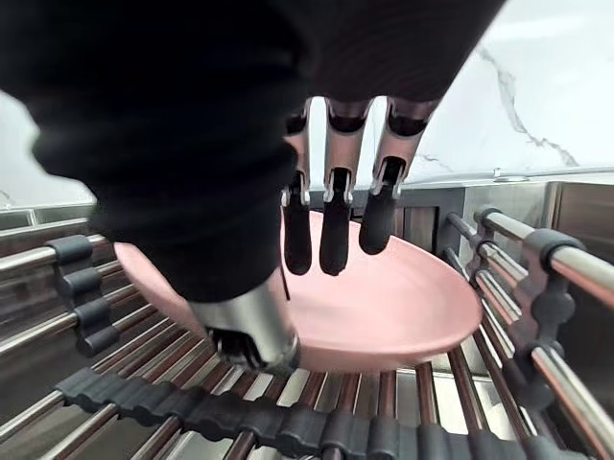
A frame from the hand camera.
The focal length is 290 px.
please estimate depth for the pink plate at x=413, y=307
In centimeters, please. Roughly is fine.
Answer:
It's 19cm away.
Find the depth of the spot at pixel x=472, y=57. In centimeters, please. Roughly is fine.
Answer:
The spot at pixel x=472, y=57 sits about 38cm away.
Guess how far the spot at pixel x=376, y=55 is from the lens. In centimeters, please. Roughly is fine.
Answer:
Roughly 6cm from the viewpoint.
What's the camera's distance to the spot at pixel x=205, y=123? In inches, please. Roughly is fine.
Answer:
Looks like 2in.
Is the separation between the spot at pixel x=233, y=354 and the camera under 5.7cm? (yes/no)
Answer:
no
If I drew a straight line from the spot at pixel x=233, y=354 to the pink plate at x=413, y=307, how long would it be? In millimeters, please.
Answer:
They're about 153mm apart.
